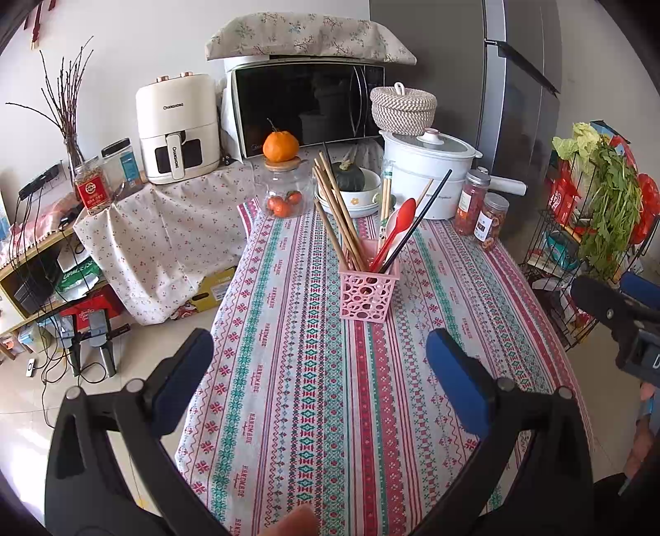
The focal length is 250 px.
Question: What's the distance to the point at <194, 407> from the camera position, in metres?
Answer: about 0.258 metres

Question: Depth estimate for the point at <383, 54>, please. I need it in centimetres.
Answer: about 53.5 centimetres

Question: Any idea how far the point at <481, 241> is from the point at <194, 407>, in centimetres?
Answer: about 60.4 centimetres

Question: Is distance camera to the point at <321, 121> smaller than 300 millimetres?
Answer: nope

